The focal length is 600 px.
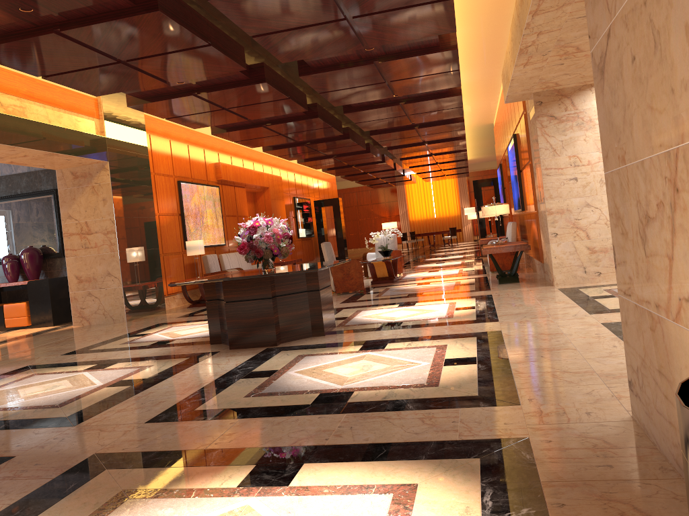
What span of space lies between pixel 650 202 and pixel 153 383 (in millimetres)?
4060

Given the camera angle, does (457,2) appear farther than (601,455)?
Yes

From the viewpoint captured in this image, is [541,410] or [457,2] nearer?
[541,410]

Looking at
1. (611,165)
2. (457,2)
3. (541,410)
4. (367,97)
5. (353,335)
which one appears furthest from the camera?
(367,97)

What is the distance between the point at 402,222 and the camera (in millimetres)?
33308

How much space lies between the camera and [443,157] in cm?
1994

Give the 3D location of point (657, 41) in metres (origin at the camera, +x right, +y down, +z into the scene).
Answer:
(1.02, -0.63, 1.94)

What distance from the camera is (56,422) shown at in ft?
13.2

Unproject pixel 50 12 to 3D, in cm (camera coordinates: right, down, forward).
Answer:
(-269, -204, 547)

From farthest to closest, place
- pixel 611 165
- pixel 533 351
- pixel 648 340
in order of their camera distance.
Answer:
pixel 533 351 → pixel 611 165 → pixel 648 340

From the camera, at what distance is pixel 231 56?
7115mm

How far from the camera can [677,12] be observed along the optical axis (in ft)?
5.74

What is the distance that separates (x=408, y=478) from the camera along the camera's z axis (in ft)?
8.12

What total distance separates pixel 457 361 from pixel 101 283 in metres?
7.58

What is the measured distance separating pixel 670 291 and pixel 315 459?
1.70 meters

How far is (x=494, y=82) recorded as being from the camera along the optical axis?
13825 mm

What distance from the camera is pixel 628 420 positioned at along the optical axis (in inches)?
112

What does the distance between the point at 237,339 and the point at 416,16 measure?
12.8 feet

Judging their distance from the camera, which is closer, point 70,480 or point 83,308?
point 70,480

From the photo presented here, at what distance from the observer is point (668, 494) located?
6.88 feet

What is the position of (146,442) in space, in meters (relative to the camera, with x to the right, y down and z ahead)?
(-1.12, 1.17, 3.36)

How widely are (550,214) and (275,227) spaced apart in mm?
4039

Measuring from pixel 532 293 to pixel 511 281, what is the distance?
155cm
